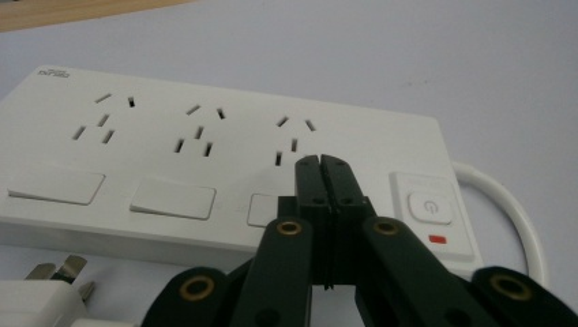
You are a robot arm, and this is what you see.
From the look of it, the small white plug at (41, 292) is eight centimetres from the camera.
From the look of it, the round power button at (430, 206) is twelve centimetres from the camera.
From the look of it, the spot at (367, 191) is thirteen centimetres from the camera.
From the look of it, the spot at (93, 162) is twelve centimetres from the camera.
